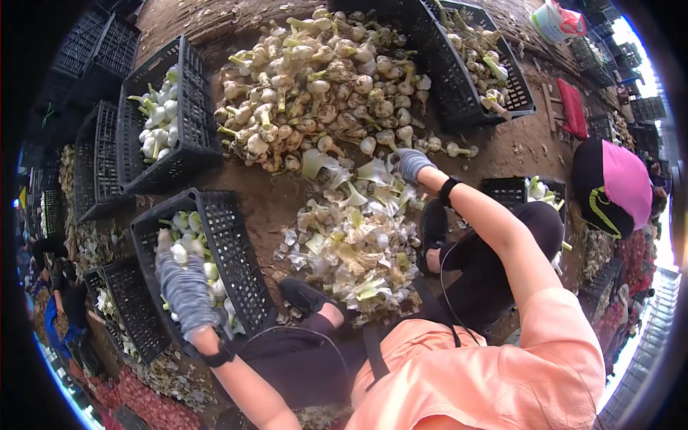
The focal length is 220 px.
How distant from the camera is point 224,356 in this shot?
224mm

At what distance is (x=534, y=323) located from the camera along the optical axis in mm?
155

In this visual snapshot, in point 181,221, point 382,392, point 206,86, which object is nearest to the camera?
point 382,392

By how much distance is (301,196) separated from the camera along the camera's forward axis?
658 millimetres

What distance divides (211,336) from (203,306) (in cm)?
4.2

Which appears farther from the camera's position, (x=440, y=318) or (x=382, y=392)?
(x=440, y=318)

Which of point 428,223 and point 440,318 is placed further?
point 428,223

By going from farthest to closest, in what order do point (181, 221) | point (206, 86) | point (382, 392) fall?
point (206, 86)
point (181, 221)
point (382, 392)

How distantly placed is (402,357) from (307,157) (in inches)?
21.62

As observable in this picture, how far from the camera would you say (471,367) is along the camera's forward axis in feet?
0.624

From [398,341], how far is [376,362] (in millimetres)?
61

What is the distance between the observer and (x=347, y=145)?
25.14 inches

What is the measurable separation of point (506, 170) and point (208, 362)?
107.7 centimetres

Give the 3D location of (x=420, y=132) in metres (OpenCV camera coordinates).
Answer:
(0.226, -0.285, 0.662)

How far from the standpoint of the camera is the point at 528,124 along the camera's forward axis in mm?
747

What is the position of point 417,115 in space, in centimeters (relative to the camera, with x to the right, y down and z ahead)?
(21.9, -34.4, 65.5)

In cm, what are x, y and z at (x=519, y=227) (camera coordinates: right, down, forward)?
(25.8, 1.4, 26.7)

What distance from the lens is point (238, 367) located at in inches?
9.28

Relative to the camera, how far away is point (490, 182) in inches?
27.43

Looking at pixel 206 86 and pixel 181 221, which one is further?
pixel 206 86

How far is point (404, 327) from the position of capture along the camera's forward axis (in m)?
0.411

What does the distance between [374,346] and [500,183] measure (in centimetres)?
64.5

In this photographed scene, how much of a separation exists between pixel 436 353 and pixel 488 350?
0.311 ft
